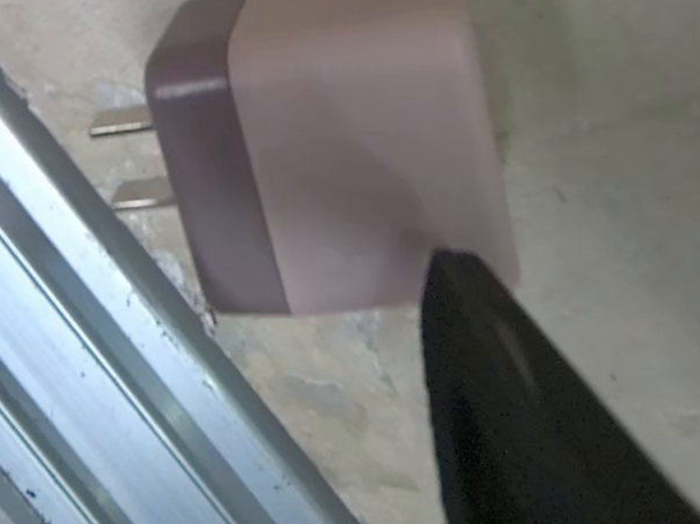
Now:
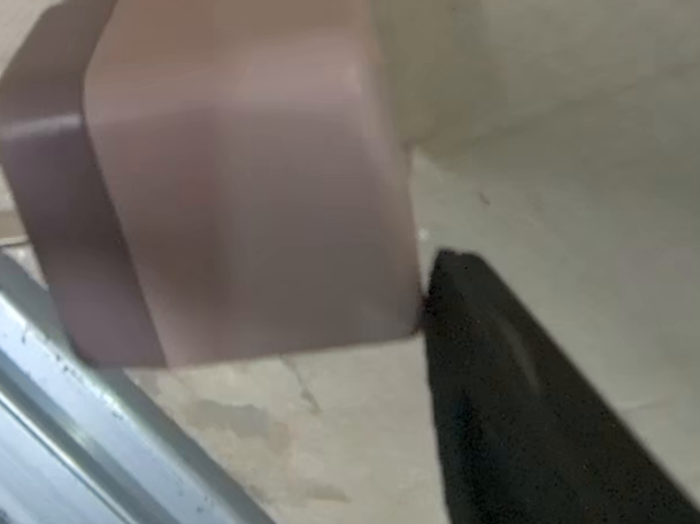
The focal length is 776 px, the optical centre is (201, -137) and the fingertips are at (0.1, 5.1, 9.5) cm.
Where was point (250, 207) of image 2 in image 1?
[363, 167]
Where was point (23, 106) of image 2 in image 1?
[174, 70]
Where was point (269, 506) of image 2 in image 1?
[343, 490]
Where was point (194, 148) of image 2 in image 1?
[322, 120]
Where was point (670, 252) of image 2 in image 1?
out of view
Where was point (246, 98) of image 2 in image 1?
[365, 69]
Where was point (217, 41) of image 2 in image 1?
[341, 26]
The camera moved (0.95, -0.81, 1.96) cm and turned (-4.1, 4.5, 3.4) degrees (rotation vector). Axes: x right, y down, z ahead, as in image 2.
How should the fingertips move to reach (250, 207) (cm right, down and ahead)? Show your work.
Match in image 1: (363, 167)
Lens distortion: small
With the camera's turn undone = (363, 167) rotated by (4.1, -4.5, -3.4) degrees = (313, 93)
Parallax in y = 93 - 207 = -114 px
Pixels from centre = 93 - (-137) = 230 px
Depth = (focal length * move down - pixels from centre * move ahead) / parallax = (776 * (-0.81) - 230 * 1.96) / (-114) = (-628.56 - 450.8) / (-114) = -1079.36 / (-114) = 9.5 cm
Right of the camera: about 0.6 cm
Down from the camera: about 3.9 cm
Offset = (right, down, depth) - fingertips = (0.6, 3.9, 9.5) - (0.1, 5.1, 9.5) = (0.5, -1.2, 0.0) cm
Is that point where the fingertips would close? maybe
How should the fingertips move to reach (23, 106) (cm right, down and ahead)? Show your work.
Match in image 1: (174, 70)
Lens distortion: small
With the camera's turn undone = (174, 70) rotated by (4.1, -4.5, -3.4) degrees = (124, 15)
Parallax in x = 124 - 23 = 101 px
Pixels from centre = 124 - 201 = -77 px
Depth = (focal length * move right - pixels from centre * move ahead) / parallax = (776 * 0.95 - (-77) * 1.96) / 101 = (737.2 - (-150.92)) / 101 = 888.12 / 101 = 8.8 cm
Right of the camera: about -2.0 cm
Down from the camera: about 2.6 cm
Offset = (right, down, depth) - fingertips = (-2.0, 2.6, 8.8) - (0.1, 5.1, 9.5) = (-2.1, -2.5, -0.7) cm
Is that point where the fingertips would close? no
